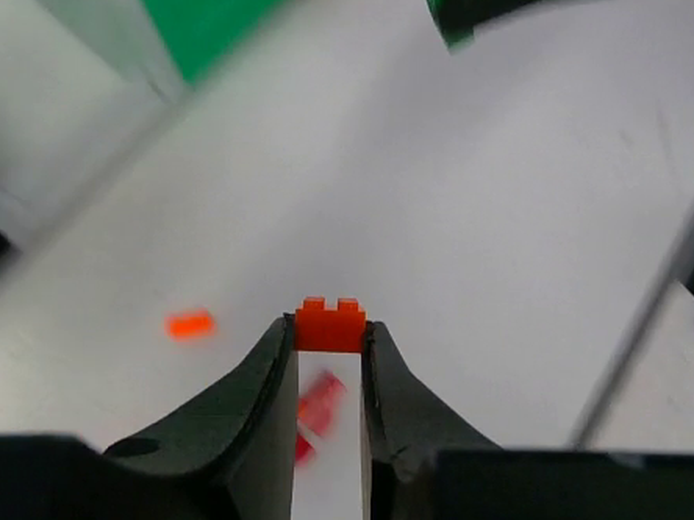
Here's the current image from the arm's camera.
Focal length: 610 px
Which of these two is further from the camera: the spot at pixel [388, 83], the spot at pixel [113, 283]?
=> the spot at pixel [388, 83]
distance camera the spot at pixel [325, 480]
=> 365 mm
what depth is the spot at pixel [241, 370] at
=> 107 mm
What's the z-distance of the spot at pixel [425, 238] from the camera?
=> 412 mm
